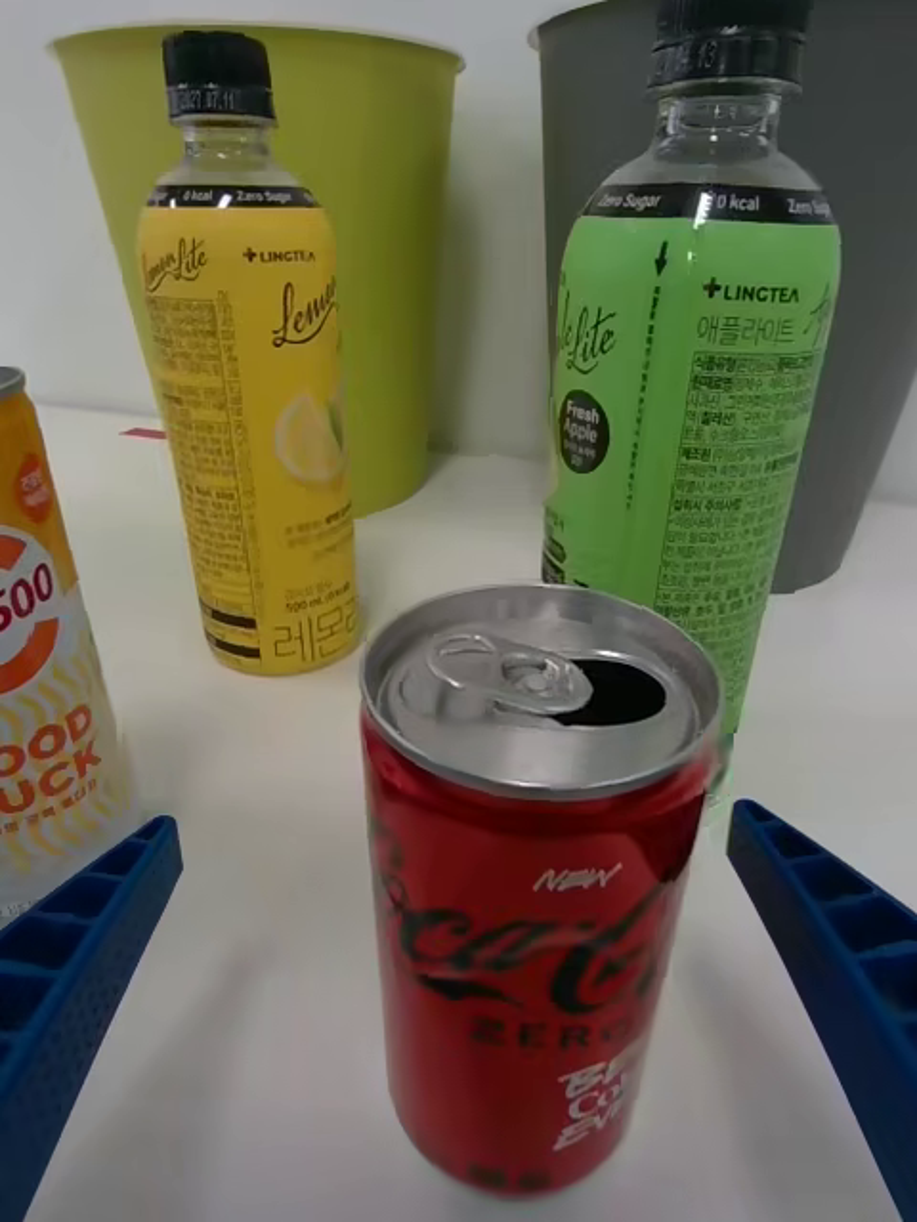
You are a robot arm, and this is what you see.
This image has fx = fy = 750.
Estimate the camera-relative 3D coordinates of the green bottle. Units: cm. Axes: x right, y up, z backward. (4.9, 6.2, -15.3)
